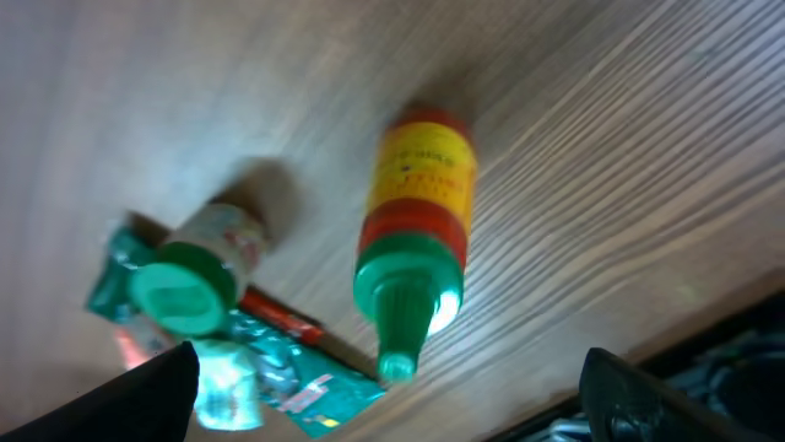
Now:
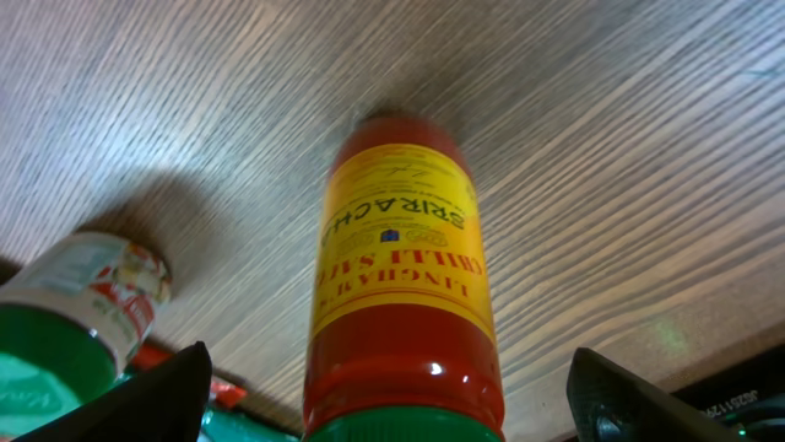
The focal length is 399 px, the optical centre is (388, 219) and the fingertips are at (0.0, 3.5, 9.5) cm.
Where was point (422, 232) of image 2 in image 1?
[424, 166]
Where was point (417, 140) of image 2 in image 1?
[432, 120]
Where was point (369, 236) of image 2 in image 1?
[394, 170]
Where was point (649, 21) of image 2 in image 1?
[603, 24]
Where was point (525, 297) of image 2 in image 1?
[537, 248]
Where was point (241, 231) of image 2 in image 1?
[317, 200]
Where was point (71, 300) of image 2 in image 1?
[213, 242]
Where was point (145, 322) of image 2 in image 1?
[254, 264]
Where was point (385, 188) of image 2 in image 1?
[406, 146]
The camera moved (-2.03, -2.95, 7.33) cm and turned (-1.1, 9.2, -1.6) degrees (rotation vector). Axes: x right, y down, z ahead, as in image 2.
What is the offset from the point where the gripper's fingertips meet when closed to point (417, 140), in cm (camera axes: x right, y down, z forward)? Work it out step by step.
In image 1: (432, 120)
Lens distortion: small
With the camera's turn undone = (432, 120) rotated by (1.1, -9.2, 1.6) degrees = (371, 113)
Disparity in x = 371 − 417 = -46 px
Pixels from centre = 371 − 388 = -17 px
Depth = (focal length × move right − pixels from centre × move ahead) / disparity = (399 × (-2.03) − (-17) × 7.33) / (-46) = (-809.97 − (-124.61)) / (-46) = -685.36 / (-46) = 14.9 cm
Right of the camera = (x − centre x) × depth / focal length = (417 − 388) × 14.9 / 399 = 1.1 cm
Down from the camera = (y − centre y) × depth / focal length = (140 − 219) × 14.9 / 399 = -3.0 cm
Offset = (right, down, depth) − fingertips = (1.1, -3.0, 14.9) − (0.0, 3.5, 9.5) = (1.1, -6.5, 5.4) cm
Between the fingers? no
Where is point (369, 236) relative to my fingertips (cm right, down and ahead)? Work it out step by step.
In image 1: (394, 170)
Lens distortion: small
With the camera's turn undone = (394, 170) rotated by (1.1, -9.2, 1.6) degrees = (331, 161)
Disparity in y = 161 − 236 = -75 px
Pixels from centre = 161 − 219 = -58 px
Depth = (focal length × move down − pixels from centre × move ahead) / disparity = (399 × (-2.95) − (-58) × 7.33) / (-75) = (-1177.05 − (-425.14)) / (-75) = -751.91 / (-75) = 10.0 cm
Right of the camera = (x − centre x) × depth / focal length = (369 − 388) × 10.0 / 399 = -0.5 cm
Down from the camera = (y − centre y) × depth / focal length = (236 − 219) × 10.0 / 399 = 0.4 cm
Offset = (right, down, depth) − fingertips = (-0.5, 0.4, 10.0) − (0.0, 3.5, 9.5) = (-0.5, -3.1, 0.5) cm
Between the fingers? no
